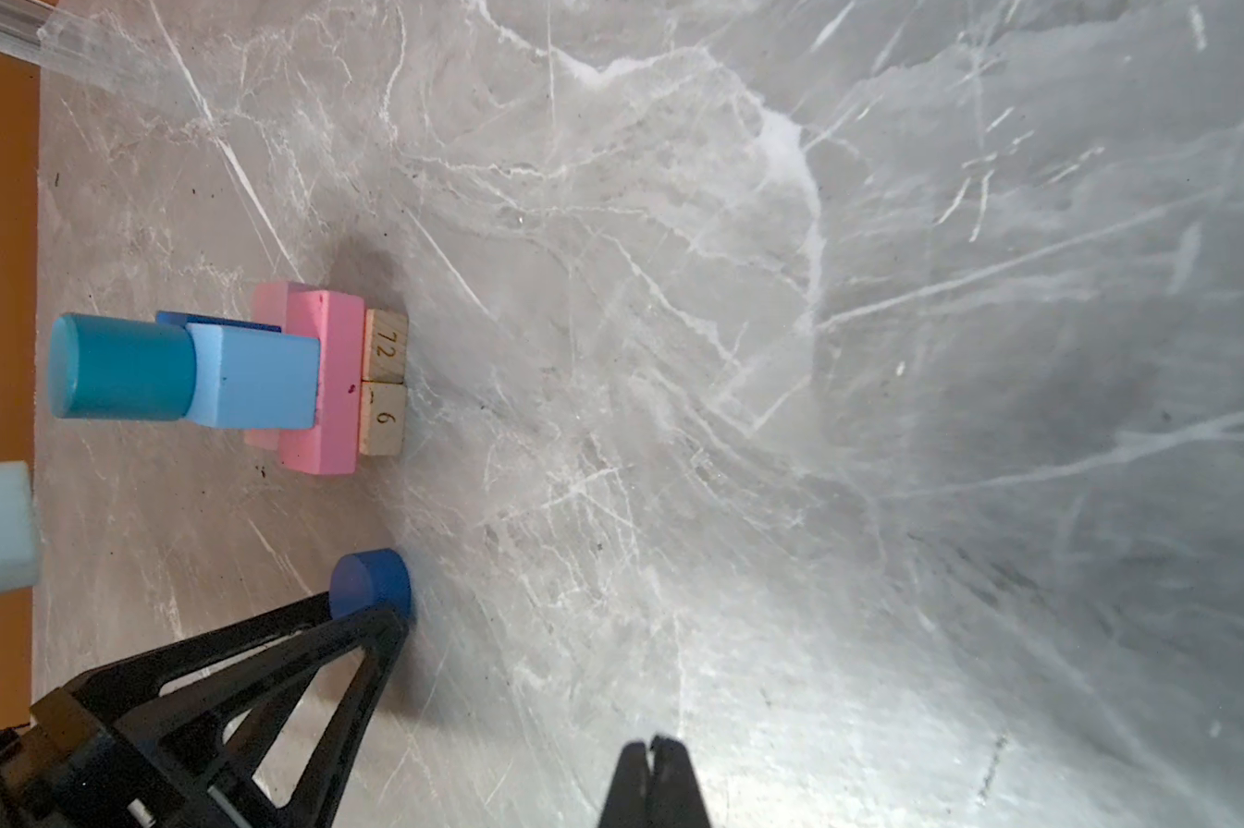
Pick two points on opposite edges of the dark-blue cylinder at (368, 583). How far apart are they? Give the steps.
Actual size ≈ 3.1 cm
Endpoints: (330, 581), (411, 587)
Size in the image = sqrt((411 - 330)^2 + (587 - 581)^2) = 81 px
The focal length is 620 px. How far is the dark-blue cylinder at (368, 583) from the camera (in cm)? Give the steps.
Distance from the camera = focal length * actual size / size in the image = 620 * 3.1 / 81 = 23.7 cm
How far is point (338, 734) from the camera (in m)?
0.197
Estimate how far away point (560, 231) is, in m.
0.192
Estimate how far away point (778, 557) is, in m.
0.149
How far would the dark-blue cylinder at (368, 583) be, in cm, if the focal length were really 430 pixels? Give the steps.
Distance from the camera = focal length * actual size / size in the image = 430 * 3.1 / 81 = 16.5 cm
